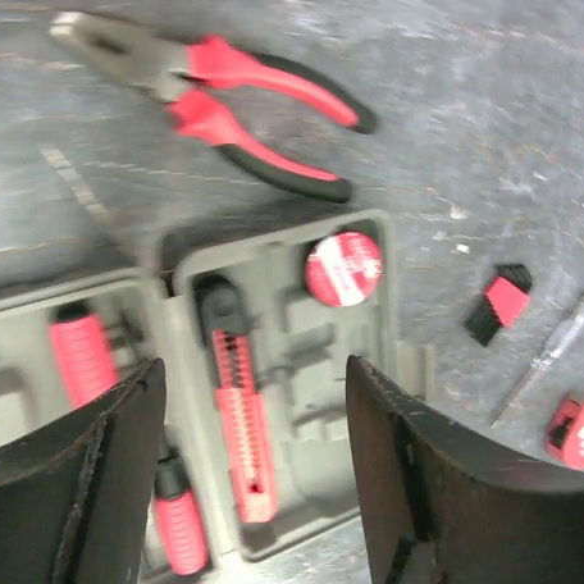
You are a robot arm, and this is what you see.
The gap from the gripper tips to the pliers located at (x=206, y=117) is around 12.9 cm.
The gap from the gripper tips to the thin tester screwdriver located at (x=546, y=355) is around 33.9 cm.
